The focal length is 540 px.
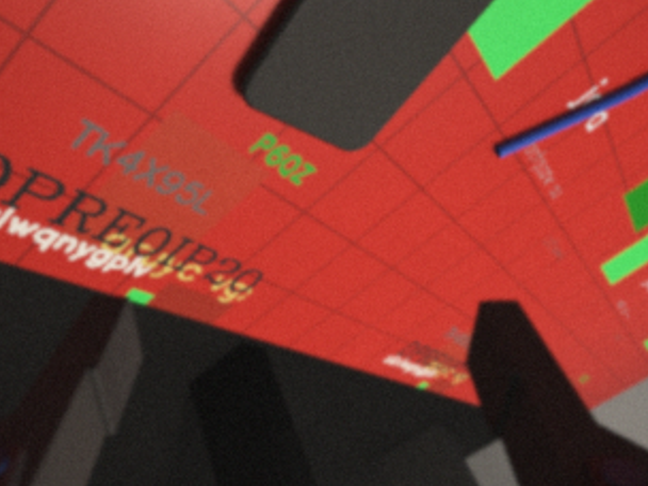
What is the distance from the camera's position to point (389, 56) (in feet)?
0.682

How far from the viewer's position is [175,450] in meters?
2.101

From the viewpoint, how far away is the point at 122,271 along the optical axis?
248mm

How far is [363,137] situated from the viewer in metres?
0.234

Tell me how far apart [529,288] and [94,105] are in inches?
14.82

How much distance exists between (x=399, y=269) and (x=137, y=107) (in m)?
0.205

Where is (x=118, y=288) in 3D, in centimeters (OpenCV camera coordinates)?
(-10.0, 2.2, 25.5)

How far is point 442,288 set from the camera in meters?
0.391

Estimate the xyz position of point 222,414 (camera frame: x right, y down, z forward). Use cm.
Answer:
(-31.1, 52.6, 161.2)

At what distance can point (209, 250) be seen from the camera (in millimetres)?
261

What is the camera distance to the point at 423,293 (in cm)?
38.4

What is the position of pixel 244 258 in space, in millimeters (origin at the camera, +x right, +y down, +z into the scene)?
(-42, 9, 277)

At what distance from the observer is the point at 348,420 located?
2623mm

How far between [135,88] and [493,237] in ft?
0.843

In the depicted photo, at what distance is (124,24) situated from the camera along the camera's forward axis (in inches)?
6.58
